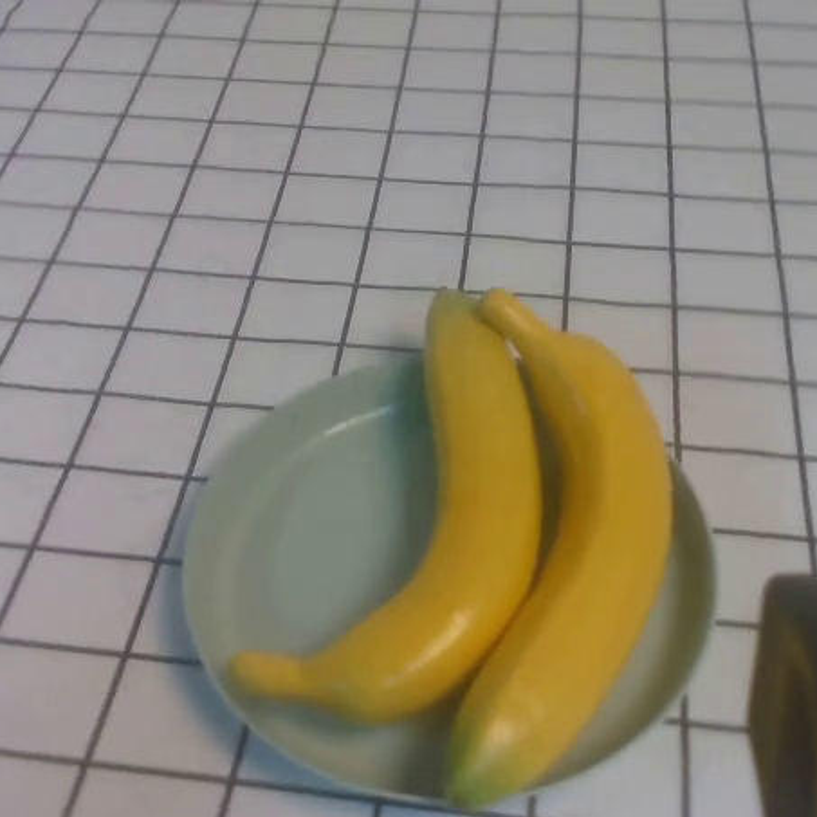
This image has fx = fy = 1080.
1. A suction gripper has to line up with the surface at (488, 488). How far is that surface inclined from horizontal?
3 degrees
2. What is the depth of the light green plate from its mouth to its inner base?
0.014 meters
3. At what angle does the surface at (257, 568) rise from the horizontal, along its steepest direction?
1 degree
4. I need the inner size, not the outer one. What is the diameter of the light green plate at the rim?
0.176 meters
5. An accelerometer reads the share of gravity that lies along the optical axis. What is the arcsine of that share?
49 degrees
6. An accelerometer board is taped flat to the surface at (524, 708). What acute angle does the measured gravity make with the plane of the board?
78 degrees
